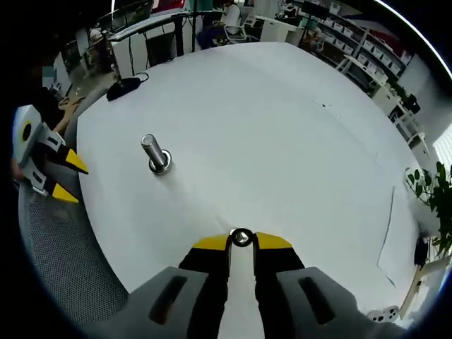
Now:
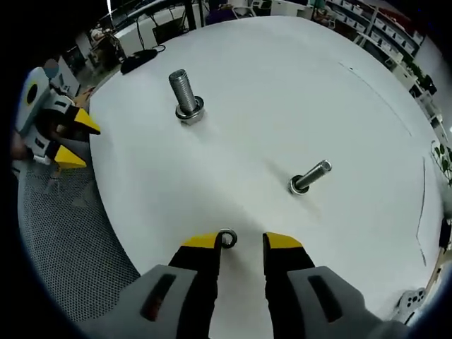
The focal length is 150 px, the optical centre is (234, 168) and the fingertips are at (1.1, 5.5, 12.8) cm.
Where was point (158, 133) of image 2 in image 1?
[136, 178]
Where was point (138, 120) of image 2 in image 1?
[120, 161]
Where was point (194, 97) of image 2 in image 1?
[163, 153]
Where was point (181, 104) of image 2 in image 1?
[152, 159]
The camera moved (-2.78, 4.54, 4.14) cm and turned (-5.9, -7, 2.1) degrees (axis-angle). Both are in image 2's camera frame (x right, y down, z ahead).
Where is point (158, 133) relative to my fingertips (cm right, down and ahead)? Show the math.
Match in image 1: (136, 178)
Lens distortion: too large to triangulate
Estimated depth ≈ 17.4 cm
Right of the camera ≈ -10.0 cm
Down from the camera ≈ -4.6 cm
Offset = (right, down, depth) - fingertips = (-10.0, -4.6, 17.4) - (1.1, 5.5, 12.8) = (-11.1, -10.1, 4.6) cm
Would the fingertips close on that exact spot? no
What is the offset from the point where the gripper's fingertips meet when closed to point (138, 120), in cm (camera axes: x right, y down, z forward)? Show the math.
Match in image 1: (120, 161)
Lens distortion: too large to triangulate
Estimated depth ≈ 18.5 cm
Right of the camera ≈ -14.8 cm
Down from the camera ≈ -7.3 cm
Offset = (right, down, depth) - fingertips = (-14.8, -7.3, 18.5) - (1.1, 5.5, 12.8) = (-15.9, -12.8, 5.7) cm
Would the fingertips close on that exact spot? no
